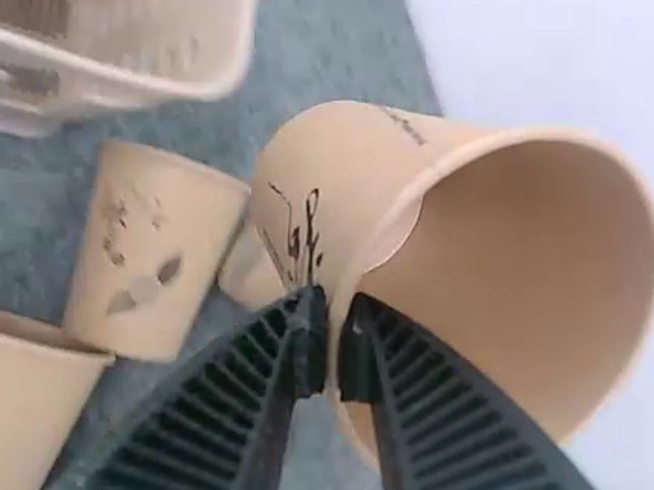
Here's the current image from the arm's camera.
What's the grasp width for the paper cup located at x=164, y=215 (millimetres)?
59
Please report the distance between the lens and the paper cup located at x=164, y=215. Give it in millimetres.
298
